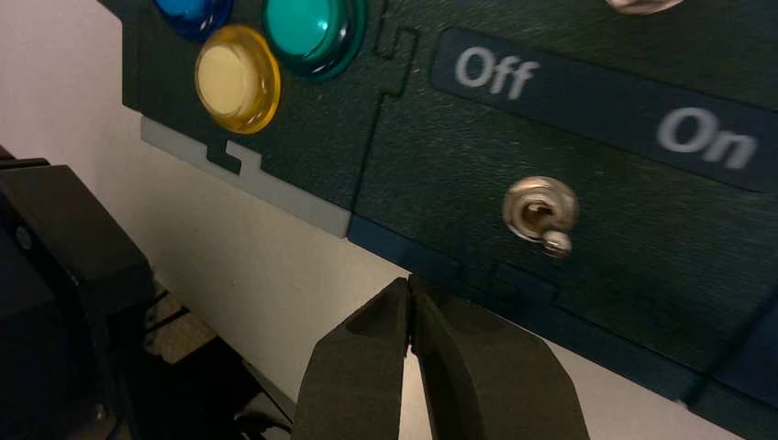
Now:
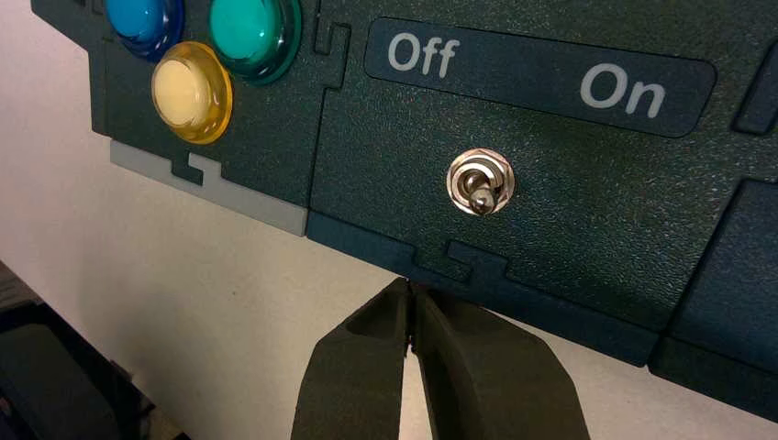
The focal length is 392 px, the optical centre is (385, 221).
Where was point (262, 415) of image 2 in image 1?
[305, 300]
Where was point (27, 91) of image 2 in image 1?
out of view
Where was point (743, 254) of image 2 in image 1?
out of view
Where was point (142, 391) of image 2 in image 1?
[165, 287]
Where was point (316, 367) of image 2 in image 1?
on the gripper
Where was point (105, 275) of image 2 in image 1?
[126, 154]
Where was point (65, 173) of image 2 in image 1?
[79, 34]
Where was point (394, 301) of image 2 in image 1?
on the gripper
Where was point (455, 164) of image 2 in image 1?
moved
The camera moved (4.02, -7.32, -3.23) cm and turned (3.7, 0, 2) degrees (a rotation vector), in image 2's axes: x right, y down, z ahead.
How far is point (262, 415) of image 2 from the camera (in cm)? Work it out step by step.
Same point in image 1: (305, 300)
Lens distortion: small
With the camera's turn undone = (305, 300) rotated by (-3.7, 0, -2) degrees = (307, 330)
Parallax in y = 330 - 415 = -85 px
Pixels from centre = 330 - 221 = 109 px
Depth = (focal length * move down - pixels from centre * move ahead) / parallax = (392 * (-7.32) - 109 * (-3.23)) / (-85) = (-2869.44 - (-352.07)) / (-85) = -2517.37 / (-85) = 29.6 cm
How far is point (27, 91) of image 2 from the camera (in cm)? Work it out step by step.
Same point in image 1: out of view, so can't triangulate
Depth by eye ~ 33.2 cm
